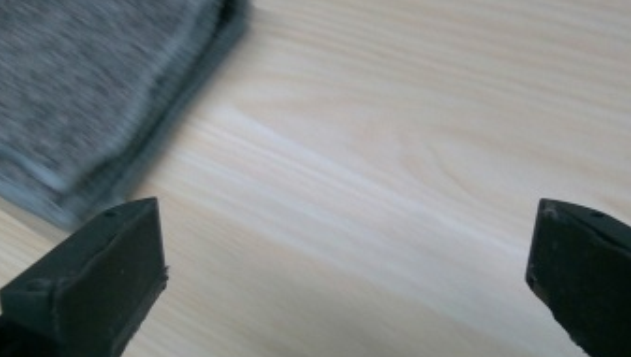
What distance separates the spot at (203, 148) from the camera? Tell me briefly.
The spot at (203, 148) sits 180 mm from the camera.
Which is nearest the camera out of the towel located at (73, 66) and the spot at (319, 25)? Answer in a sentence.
In this photo, of the towel located at (73, 66) and the spot at (319, 25), the one closer to the camera is the towel located at (73, 66).
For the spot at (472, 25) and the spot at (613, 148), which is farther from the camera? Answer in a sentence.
From the camera's viewpoint, the farther of the spot at (472, 25) and the spot at (613, 148) is the spot at (472, 25).
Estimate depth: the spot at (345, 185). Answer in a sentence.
From where the picture was taken, the spot at (345, 185) is about 168 mm away.
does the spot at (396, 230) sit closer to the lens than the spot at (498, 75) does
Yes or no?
yes
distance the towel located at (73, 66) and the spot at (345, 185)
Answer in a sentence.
Measured point to point, the towel located at (73, 66) and the spot at (345, 185) are 131 mm apart.
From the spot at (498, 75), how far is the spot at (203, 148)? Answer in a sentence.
The spot at (498, 75) and the spot at (203, 148) are 144 mm apart.
